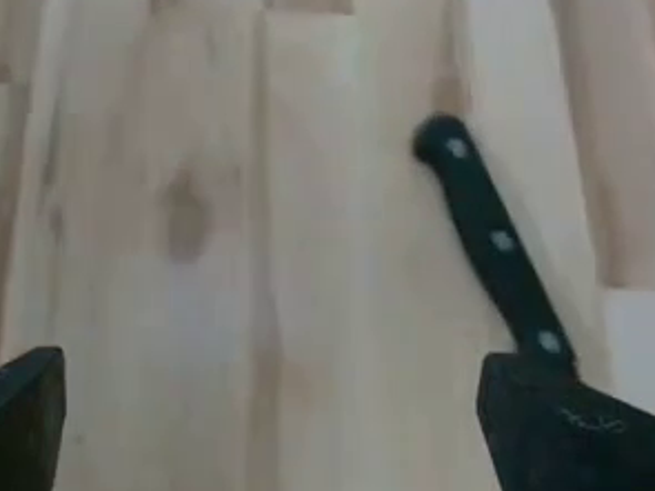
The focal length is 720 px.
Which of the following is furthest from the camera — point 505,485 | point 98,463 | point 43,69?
point 43,69

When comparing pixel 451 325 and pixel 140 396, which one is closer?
pixel 140 396

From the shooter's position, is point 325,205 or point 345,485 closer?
point 345,485

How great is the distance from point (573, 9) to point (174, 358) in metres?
0.235

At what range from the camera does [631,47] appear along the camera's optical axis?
33.9 centimetres

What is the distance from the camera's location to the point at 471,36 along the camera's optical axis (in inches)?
12.83

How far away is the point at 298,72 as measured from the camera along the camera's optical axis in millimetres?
303

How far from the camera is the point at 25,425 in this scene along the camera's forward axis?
8.3 centimetres

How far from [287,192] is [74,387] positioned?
109 millimetres

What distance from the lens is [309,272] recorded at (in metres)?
0.270

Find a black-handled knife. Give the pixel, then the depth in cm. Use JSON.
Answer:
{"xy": [496, 245], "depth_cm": 27.6}

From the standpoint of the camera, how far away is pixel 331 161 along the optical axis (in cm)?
29.0

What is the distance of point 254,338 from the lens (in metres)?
0.256

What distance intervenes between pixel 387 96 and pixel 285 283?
0.308 feet

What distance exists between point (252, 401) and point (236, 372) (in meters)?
0.011

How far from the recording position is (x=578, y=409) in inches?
3.51

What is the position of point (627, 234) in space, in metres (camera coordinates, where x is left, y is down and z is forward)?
(-0.115, -0.004, 0.302)

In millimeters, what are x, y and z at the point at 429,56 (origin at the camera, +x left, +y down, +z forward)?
(-42, -80, 318)
